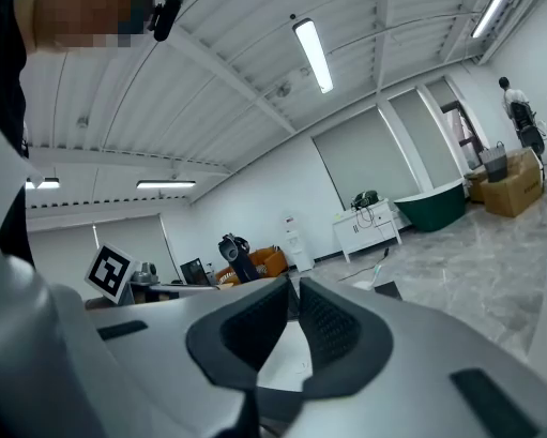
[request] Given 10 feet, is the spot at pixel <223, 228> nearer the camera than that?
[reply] no
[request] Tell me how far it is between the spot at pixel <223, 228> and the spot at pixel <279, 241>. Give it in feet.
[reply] 5.5
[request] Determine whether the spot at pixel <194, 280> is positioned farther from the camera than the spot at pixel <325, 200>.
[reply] yes
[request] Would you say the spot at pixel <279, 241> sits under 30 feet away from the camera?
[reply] yes
